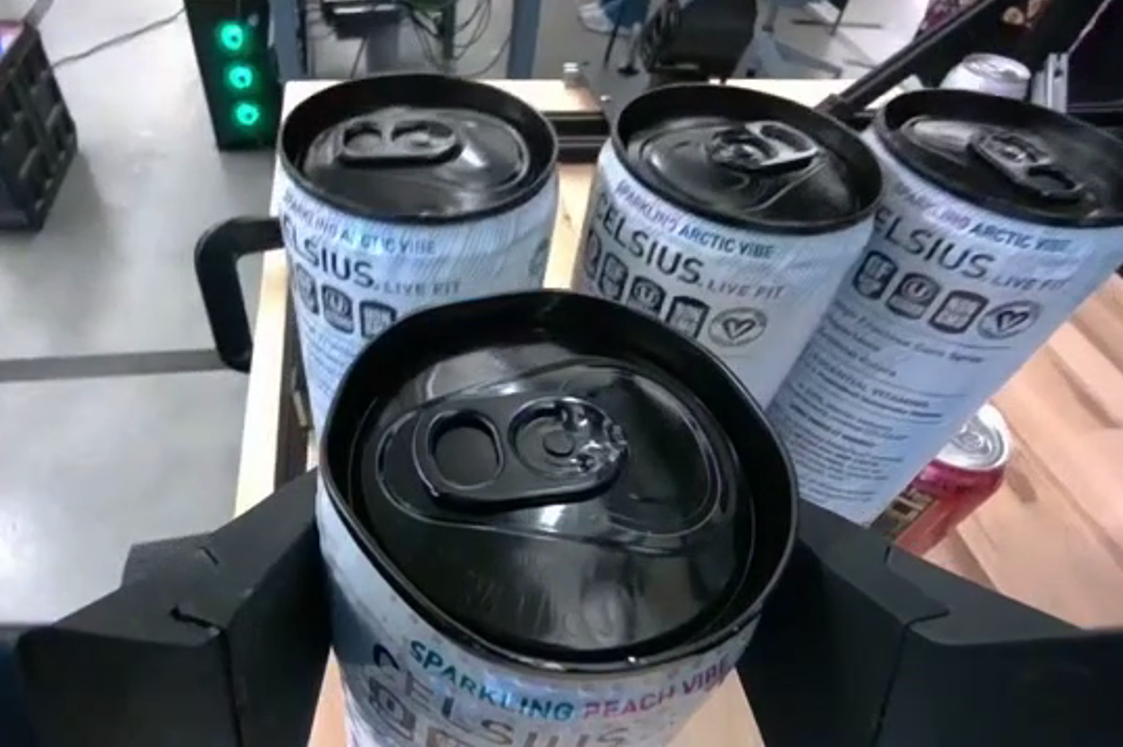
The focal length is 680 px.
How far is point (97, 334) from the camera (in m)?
1.67
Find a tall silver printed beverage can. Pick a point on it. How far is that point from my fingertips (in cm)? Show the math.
Where the fingertips would meet: at (528, 495), depth ≈ 11.0 cm
Tall silver printed beverage can: at (1000, 218), depth ≈ 12.8 cm
Ahead = object depth − fingertip depth = 12.8 − 11.0 = 1.8 cm
Right of the fingertips ≈ 9.2 cm
Down from the fingertips ≈ -5.0 cm
Straight-line distance = √(ahead² + right² + down²) = √(1.8² + 9.2² + (-5.0)²) = 10.6 cm
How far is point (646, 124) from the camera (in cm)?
14.4
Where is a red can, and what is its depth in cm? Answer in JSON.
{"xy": [959, 478], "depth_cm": 31.2}
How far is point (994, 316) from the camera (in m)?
0.14
